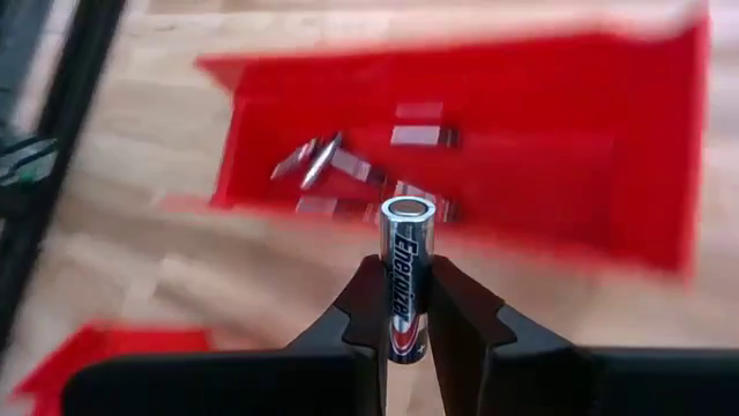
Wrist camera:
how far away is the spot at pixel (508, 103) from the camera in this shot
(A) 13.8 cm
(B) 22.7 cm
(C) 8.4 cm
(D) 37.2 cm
(B)
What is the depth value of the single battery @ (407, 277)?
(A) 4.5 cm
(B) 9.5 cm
(B)
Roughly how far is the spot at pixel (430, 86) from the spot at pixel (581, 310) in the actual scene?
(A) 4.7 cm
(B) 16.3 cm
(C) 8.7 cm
(B)
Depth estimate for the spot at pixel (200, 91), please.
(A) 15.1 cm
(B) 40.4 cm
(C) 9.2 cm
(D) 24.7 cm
(B)
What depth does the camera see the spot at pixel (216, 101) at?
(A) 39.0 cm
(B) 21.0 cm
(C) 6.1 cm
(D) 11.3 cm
(A)
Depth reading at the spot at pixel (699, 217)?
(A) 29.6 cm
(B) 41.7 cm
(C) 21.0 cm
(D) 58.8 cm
(C)
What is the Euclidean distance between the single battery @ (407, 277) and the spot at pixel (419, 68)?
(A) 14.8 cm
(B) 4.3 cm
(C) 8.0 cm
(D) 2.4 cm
(A)
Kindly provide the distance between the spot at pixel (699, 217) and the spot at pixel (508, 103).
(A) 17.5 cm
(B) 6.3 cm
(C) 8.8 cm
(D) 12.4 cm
(D)
